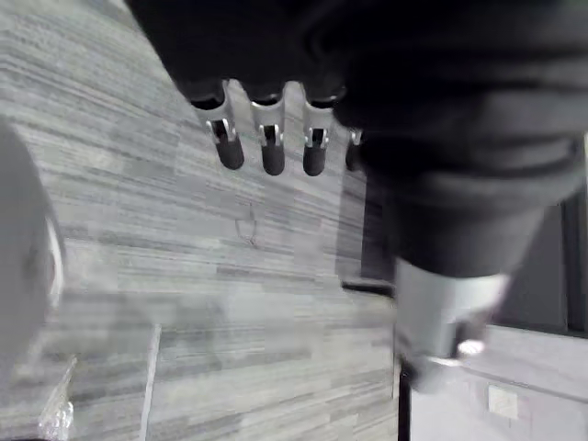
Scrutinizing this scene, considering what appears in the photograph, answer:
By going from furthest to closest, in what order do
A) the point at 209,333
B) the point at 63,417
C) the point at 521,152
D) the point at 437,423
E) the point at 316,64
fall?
the point at 437,423, the point at 209,333, the point at 63,417, the point at 316,64, the point at 521,152

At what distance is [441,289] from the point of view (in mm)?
102

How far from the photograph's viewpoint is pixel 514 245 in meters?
0.093

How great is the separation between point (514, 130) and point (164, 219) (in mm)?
586

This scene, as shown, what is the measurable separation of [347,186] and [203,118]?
33.24 inches

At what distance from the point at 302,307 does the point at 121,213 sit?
495mm

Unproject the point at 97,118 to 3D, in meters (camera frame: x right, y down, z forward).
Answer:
(-0.361, -0.195, 0.491)

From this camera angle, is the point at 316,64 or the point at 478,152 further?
the point at 316,64

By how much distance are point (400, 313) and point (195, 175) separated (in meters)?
0.553

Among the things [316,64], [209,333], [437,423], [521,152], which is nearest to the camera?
[521,152]

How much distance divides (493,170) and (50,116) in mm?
622

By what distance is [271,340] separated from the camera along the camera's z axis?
0.700 meters

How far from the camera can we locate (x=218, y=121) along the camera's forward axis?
0.147 meters

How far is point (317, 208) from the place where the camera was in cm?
84.5

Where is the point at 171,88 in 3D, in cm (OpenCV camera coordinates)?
(-27.1, -29.2, 57.8)

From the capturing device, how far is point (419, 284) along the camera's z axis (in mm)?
108

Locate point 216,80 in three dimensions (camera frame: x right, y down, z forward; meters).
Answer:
(-0.027, -0.047, 0.088)

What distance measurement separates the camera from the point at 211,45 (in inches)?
2.71

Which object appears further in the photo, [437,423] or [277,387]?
[437,423]

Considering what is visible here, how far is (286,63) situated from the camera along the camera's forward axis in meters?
0.087

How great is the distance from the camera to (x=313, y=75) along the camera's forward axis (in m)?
0.091

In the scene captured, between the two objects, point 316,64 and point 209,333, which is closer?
point 316,64

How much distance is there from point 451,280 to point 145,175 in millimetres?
577
